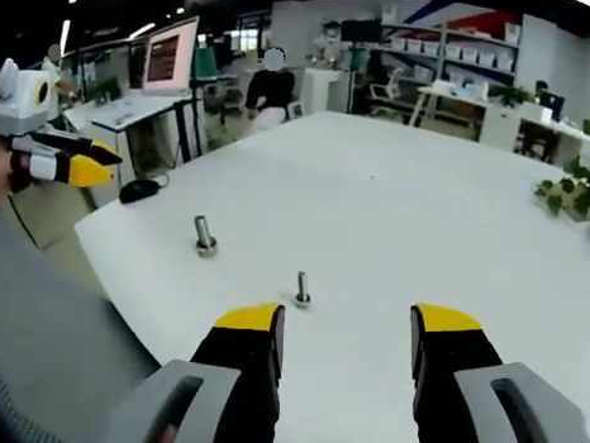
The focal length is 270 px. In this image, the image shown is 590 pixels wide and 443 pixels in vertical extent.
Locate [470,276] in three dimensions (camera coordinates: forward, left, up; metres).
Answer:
(0.348, -0.268, -0.095)

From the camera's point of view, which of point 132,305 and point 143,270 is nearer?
point 132,305

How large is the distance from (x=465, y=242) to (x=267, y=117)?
6.975ft

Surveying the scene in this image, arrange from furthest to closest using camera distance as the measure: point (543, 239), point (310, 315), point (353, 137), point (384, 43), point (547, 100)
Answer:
point (384, 43), point (547, 100), point (353, 137), point (543, 239), point (310, 315)

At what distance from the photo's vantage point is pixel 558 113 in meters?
1.817

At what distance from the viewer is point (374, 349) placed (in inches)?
10.96

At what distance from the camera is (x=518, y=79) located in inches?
118.56

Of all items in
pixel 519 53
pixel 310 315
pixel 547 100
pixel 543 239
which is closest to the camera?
pixel 310 315

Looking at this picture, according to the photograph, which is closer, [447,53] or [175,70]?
[175,70]

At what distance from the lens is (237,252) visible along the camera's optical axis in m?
0.429

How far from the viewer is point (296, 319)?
0.322 m

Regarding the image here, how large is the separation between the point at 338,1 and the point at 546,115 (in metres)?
4.877

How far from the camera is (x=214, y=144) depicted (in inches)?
99.90

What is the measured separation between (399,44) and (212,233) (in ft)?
18.289

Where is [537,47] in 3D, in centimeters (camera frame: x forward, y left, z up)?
(247.6, -425.2, 303.8)

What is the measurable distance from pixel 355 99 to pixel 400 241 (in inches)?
176.99

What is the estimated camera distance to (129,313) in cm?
31.7

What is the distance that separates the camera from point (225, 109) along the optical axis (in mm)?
2851

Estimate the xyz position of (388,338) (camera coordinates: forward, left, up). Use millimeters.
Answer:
(288, -106, -145)

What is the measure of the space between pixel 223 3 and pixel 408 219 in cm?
203.0

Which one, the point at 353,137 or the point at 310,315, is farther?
the point at 353,137

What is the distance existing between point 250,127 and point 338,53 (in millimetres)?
3203

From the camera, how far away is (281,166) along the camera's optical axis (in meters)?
0.699
